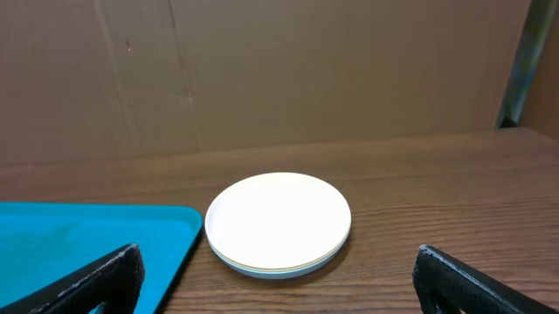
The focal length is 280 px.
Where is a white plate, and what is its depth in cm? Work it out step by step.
Location: (278, 217)
Endpoints: (205, 222), (350, 222)
Size in the image = 350 - 205 = 145 px
Actual size: about 18.2 cm
Distance = focal length * actual size / size in the image = 280 * 18.2 / 145 = 35.1 cm
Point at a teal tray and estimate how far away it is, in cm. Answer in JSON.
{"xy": [57, 235], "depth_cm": 40.2}
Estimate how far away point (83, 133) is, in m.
0.63
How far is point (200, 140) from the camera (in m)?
0.64
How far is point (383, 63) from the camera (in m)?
0.57
